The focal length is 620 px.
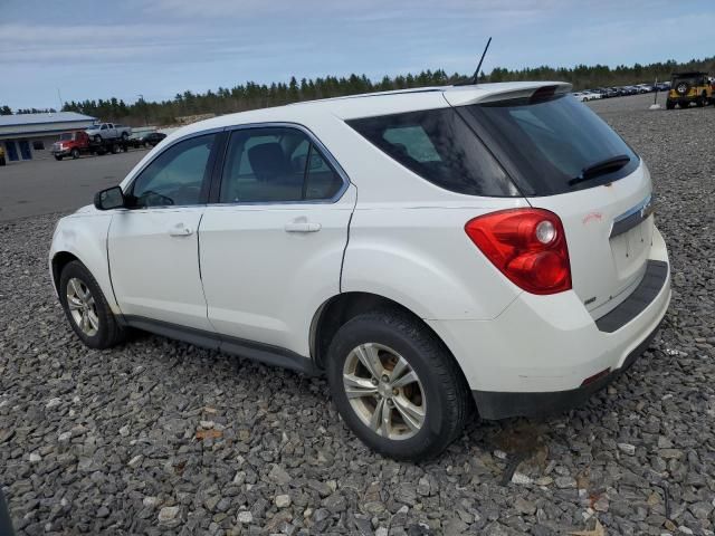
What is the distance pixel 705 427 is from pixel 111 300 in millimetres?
3812

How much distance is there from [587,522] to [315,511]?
45.7 inches

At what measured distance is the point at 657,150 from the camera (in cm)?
1503

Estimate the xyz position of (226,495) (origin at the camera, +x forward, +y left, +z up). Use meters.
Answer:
(2.97, 0.62, -1.08)

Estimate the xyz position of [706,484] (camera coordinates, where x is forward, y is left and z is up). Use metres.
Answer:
(2.72, -1.52, -0.94)

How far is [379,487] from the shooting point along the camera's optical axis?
9.59 feet

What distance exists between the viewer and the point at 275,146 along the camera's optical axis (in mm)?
3369

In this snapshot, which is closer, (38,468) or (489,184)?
(489,184)

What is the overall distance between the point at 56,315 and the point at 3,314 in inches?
27.2

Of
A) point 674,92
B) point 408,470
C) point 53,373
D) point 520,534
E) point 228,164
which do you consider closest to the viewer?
point 520,534

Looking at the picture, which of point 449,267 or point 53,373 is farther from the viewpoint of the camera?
point 53,373

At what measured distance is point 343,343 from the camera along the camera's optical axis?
3.01 metres

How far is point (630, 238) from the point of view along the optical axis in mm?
2971

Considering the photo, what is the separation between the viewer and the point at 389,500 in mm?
2834

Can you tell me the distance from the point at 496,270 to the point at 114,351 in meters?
3.45

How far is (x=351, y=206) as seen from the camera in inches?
114

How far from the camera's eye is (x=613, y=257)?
2777mm

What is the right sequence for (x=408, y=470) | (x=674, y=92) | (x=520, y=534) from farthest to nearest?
(x=674, y=92)
(x=408, y=470)
(x=520, y=534)

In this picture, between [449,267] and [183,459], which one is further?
[183,459]

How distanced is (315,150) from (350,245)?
58 centimetres

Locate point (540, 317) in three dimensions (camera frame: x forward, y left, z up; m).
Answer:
(2.48, -0.72, -0.20)

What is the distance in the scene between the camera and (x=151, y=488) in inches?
121

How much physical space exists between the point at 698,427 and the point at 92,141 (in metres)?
45.2
